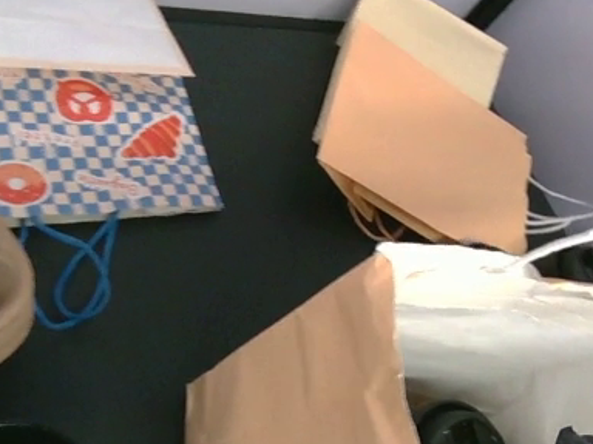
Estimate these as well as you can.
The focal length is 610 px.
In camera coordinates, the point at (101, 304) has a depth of 18 inches.
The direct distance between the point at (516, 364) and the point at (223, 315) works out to 9 inches.
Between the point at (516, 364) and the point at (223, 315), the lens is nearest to the point at (516, 364).
